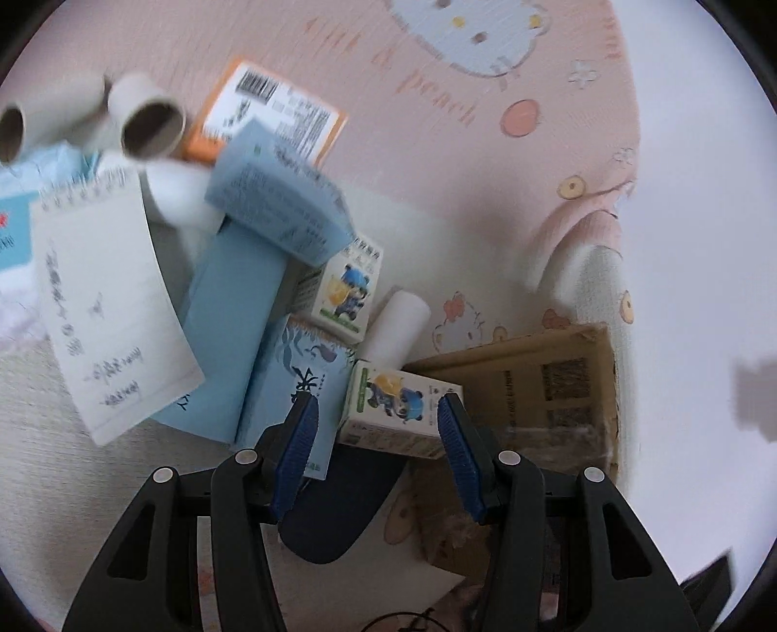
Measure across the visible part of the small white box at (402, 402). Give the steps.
Real span ≈ 6.0 cm
Edge pixels: (389, 452), (410, 373)
Span in pixels = √((410 − 389)² + (452 − 373)²) = 82 px
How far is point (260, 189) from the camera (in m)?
0.137
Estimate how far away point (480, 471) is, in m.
0.071
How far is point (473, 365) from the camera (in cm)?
24.2
